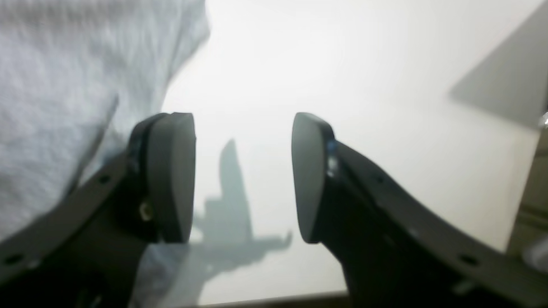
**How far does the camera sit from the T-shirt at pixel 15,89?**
0.148 meters

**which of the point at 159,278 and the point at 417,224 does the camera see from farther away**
The point at 159,278

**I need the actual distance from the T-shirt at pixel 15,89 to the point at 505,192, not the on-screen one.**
0.421 meters

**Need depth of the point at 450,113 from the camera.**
0.277 meters

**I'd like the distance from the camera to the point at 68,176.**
0.155 meters

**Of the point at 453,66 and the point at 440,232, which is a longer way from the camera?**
The point at 453,66

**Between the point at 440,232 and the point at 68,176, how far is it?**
0.168 meters

